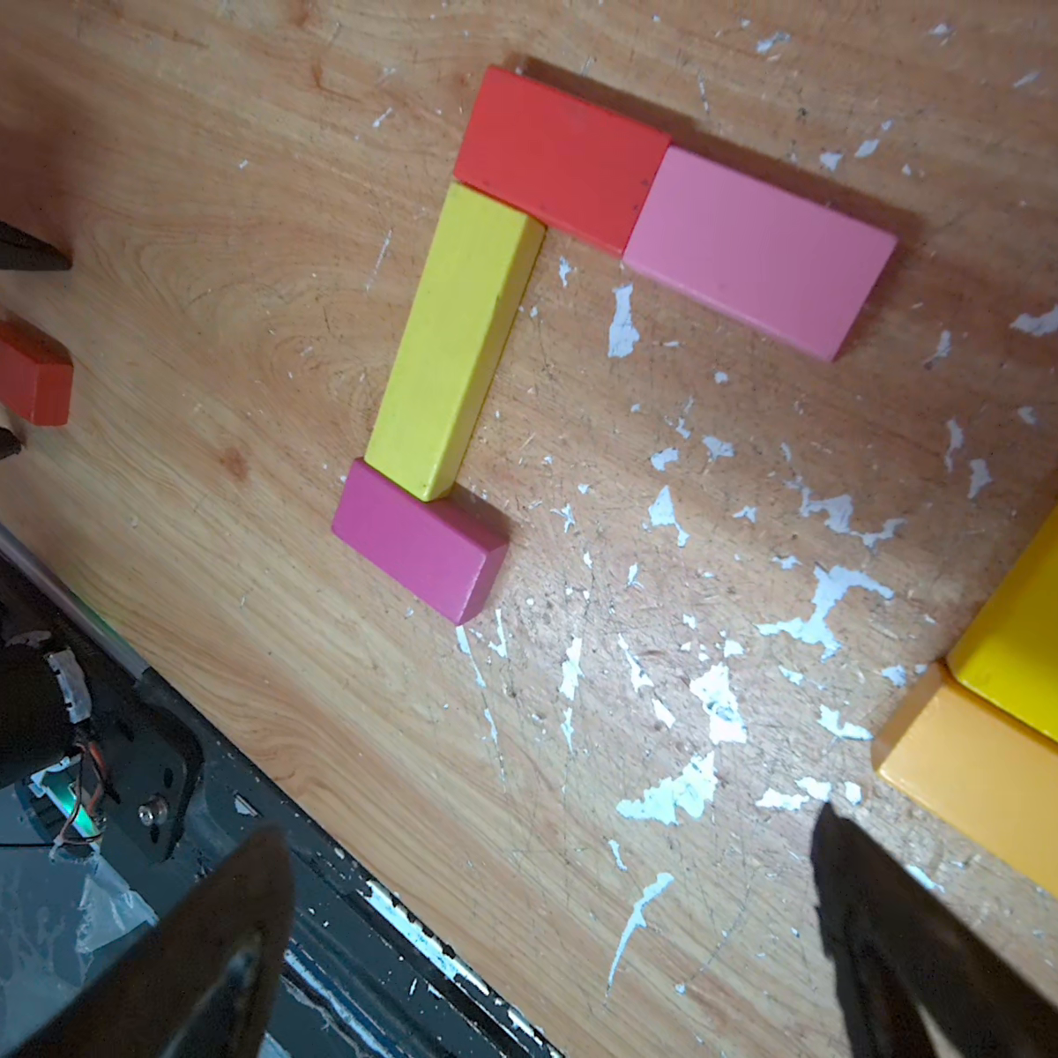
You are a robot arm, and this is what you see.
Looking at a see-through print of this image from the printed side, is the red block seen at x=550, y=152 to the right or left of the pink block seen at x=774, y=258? left
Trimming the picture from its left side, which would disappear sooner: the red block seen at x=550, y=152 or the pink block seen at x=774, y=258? the red block
